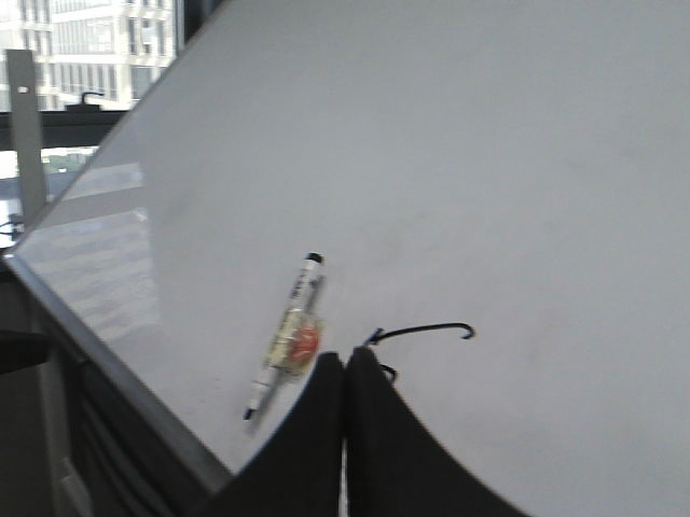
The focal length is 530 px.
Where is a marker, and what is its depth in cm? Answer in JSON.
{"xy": [309, 274], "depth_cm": 41.7}
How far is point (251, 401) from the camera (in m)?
0.397
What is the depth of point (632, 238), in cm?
31.4
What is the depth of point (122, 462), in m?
0.608
